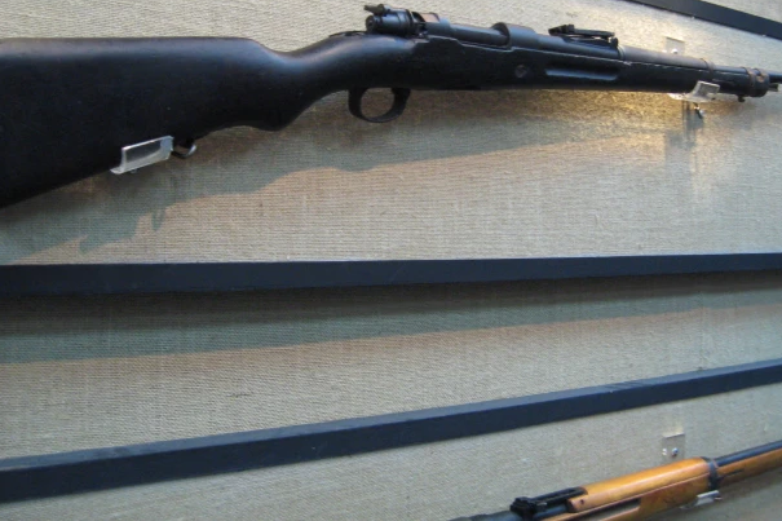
- Checking: how far is the bolt-action rifle at column 269, row 89 from the trigger guard at column 380, row 118?
- around 0.5 ft
- Distance of the bolt-action rifle at column 269, row 89 from camera < 2 ft? Reply YES or NO.
- NO
- Please compare point column 60, row 405 and point column 533, row 182 and say which is nearer to the camera.
- point column 60, row 405
- Which has the larger distance to the camera, point column 653, row 243 or the trigger guard?
- point column 653, row 243
- Find the depth of point column 259, row 254.
- around 4.7 ft
- I'm wondering how far point column 653, row 243 is from point column 533, row 182.
- around 0.8 ft
- Please estimate how far point column 60, row 405 lies from point column 259, row 254.
- around 0.9 ft
